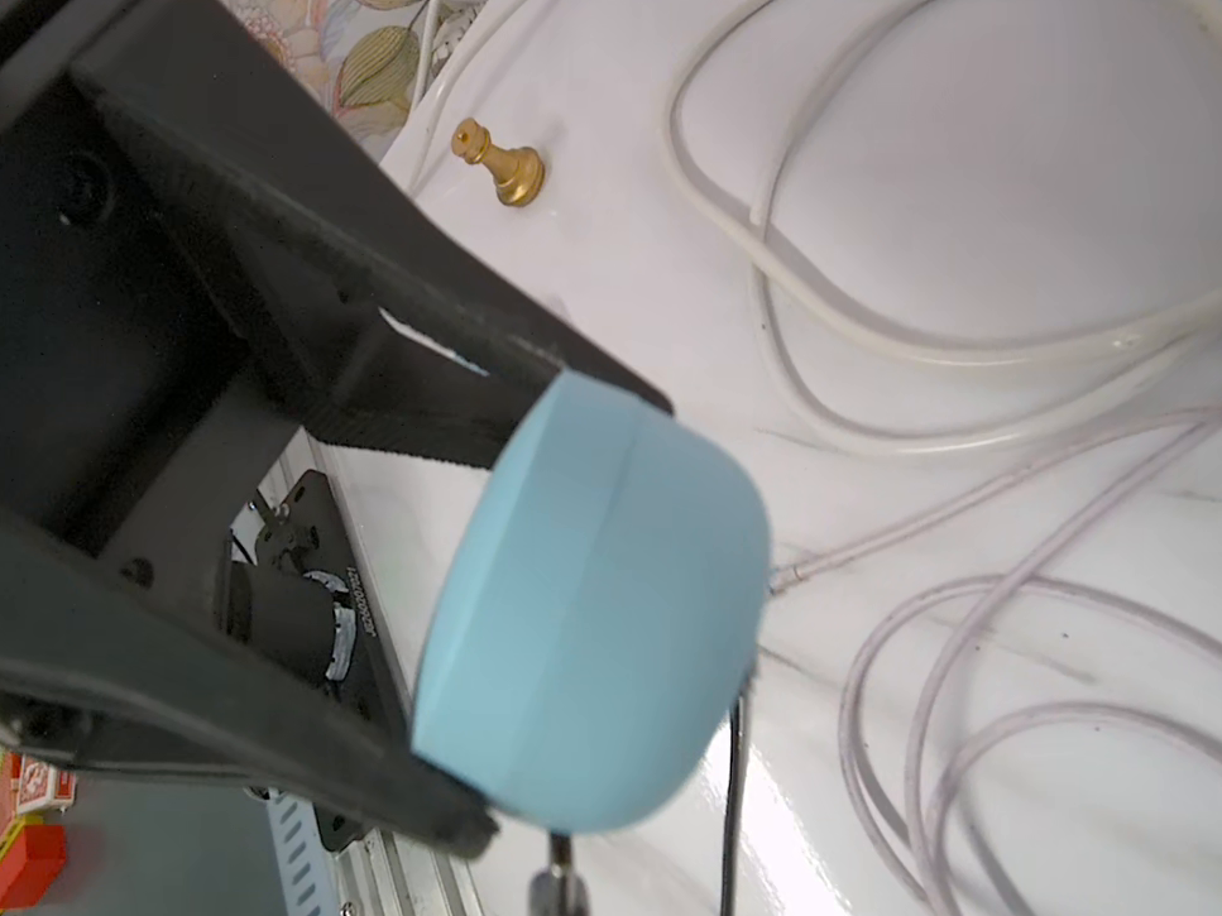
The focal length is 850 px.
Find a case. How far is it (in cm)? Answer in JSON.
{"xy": [594, 608], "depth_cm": 7.2}
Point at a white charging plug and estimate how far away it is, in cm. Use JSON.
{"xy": [559, 905], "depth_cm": 8.6}
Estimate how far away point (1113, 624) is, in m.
0.226
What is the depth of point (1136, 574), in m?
0.225
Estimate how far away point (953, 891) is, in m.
0.238
